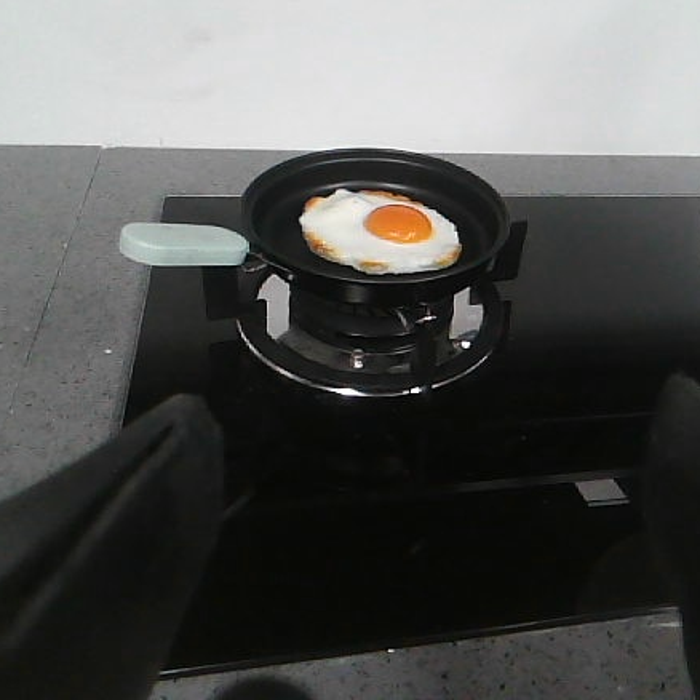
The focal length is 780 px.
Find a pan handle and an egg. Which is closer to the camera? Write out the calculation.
Pan handle: pixel (146, 243), depth ≈ 36.8 cm
Egg: pixel (377, 232), depth ≈ 48.1 cm
Compare the depths: 36.8 < 48.1
Answer: pan handle
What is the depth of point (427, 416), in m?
0.456
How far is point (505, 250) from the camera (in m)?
0.546
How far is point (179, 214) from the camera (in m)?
0.615
